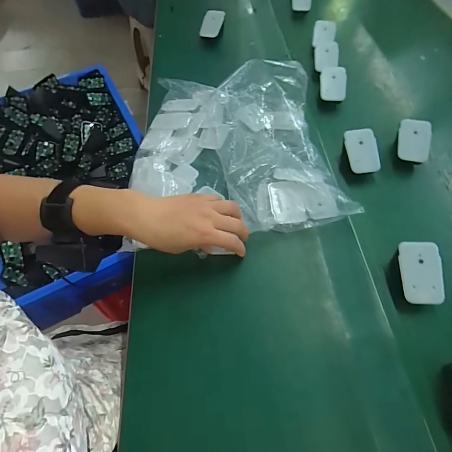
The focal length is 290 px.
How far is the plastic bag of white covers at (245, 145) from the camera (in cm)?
44.7
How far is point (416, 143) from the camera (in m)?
0.434
